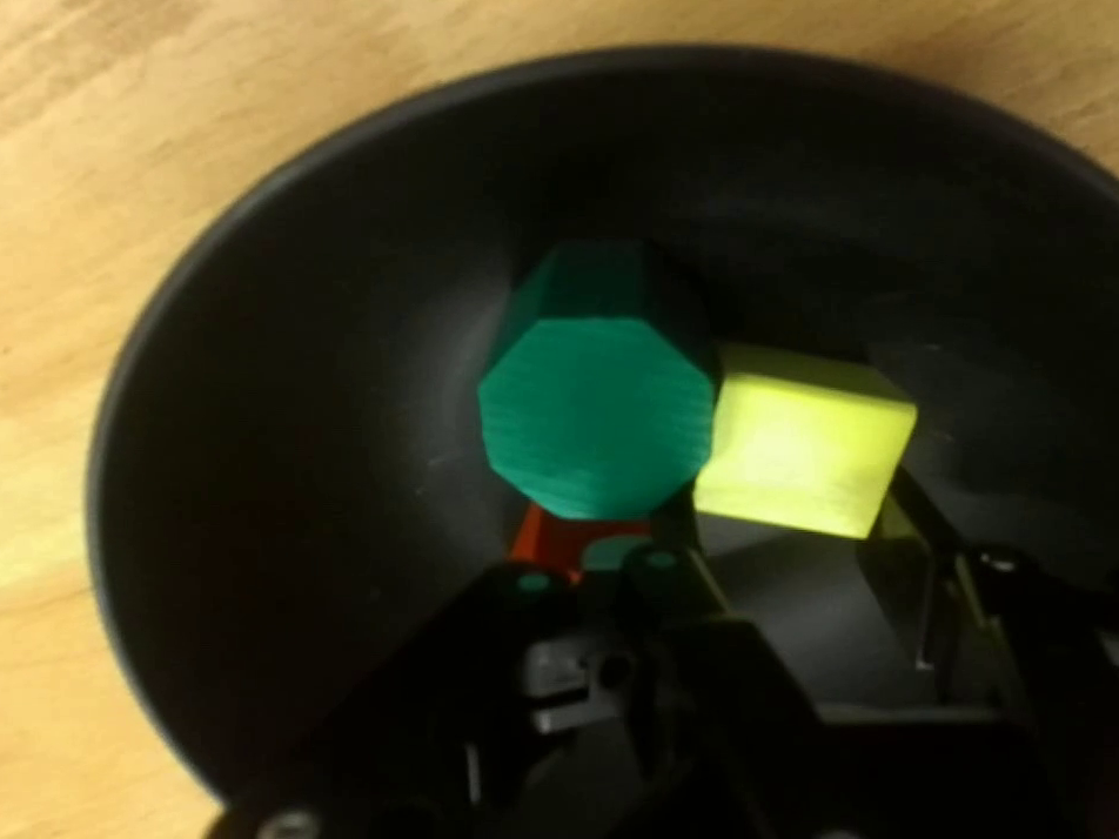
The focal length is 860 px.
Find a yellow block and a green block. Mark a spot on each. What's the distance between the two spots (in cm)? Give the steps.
Yellow block: pixel (803, 458), depth ≈ 15.4 cm
Green block: pixel (597, 416), depth ≈ 13.8 cm
Difference across the image ≈ 3.7 cm
Depth difference = 15.4 - 13.8 = 1.6 cm
Straight-line distance = sqrt(difference across the image^2 + depth difference^2) = sqrt(3.7^2 + 1.6^2) = 4.0 cm
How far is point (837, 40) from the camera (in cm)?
14.5
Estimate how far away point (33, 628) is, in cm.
22.4
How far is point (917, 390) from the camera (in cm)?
17.0
